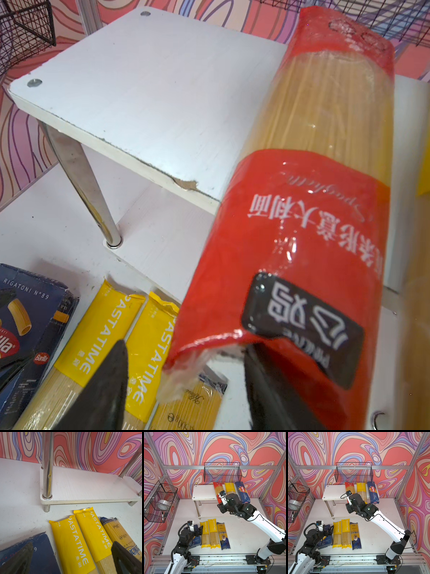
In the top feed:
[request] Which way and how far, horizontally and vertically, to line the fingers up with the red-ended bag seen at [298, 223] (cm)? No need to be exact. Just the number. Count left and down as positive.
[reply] [-5, -4]
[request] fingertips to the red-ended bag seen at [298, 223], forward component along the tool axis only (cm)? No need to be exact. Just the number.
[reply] 2
